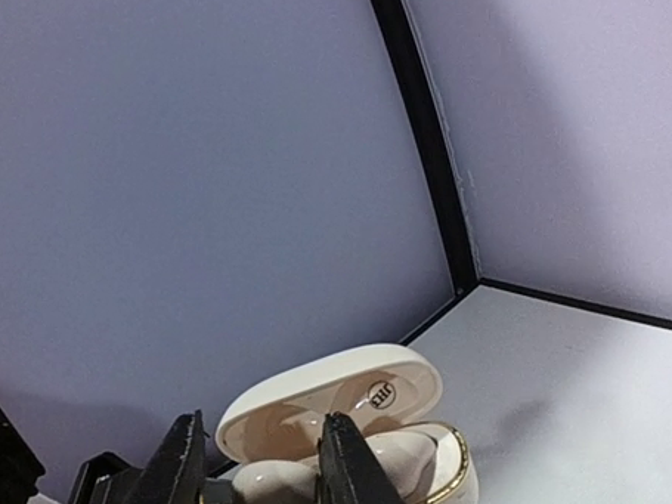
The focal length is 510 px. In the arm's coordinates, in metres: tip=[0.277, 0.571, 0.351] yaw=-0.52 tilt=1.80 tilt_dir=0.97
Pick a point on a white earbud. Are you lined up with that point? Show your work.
White earbud: pixel (403, 453)
Going straight down, the gripper lands at: (281, 465)
Offset right in the image ≈ 0.026 m
Offset up in the image ≈ 0.001 m
Image right, in the arm's axes = (cos(yaw), sin(yaw)) = (cos(-0.52), sin(-0.52)) = (0.868, -0.497)
Image up, in the arm's axes = (-sin(yaw), cos(yaw)) = (0.497, 0.868)
Move = offset right × image right + offset up × image up = 0.026 × (0.868, -0.497) + 0.001 × (0.497, 0.868) = (0.023, -0.012) m
New position = tip + move = (0.277, 0.571) + (0.023, -0.012) = (0.300, 0.559) m
Distance to move = √(0.023² + (-0.012)²) = 0.026 m
Lined up (within 0.02 m)? 0.026 ≥ 0.02, so no
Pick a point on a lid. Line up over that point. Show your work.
Lid: pixel (381, 385)
Going straight down, the gripper lands at: (281, 465)
Offset right in the image ≈ 0.026 m
Offset up in the image ≈ 0.011 m
Image right, in the arm's axes = (cos(yaw), sin(yaw)) = (cos(-0.52), sin(-0.52)) = (0.868, -0.497)
Image up, in the arm's axes = (-sin(yaw), cos(yaw)) = (0.497, 0.868)
Move = offset right × image right + offset up × image up = 0.026 × (0.868, -0.497) + 0.011 × (0.497, 0.868) = (0.028, -0.003) m
New position = tip + move = (0.277, 0.571) + (0.028, -0.003) = (0.305, 0.568) m
Distance to move = √(0.028² + (-0.003)²) = 0.028 m
Lined up before moving (within 0.02 m)? 0.028 ≥ 0.02, so no
